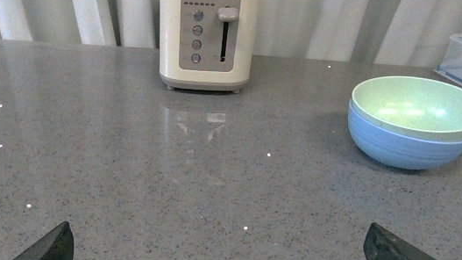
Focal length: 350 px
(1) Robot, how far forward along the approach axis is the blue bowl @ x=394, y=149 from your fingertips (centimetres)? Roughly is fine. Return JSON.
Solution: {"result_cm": 25}
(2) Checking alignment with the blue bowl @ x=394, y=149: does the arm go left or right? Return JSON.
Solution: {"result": "right"}
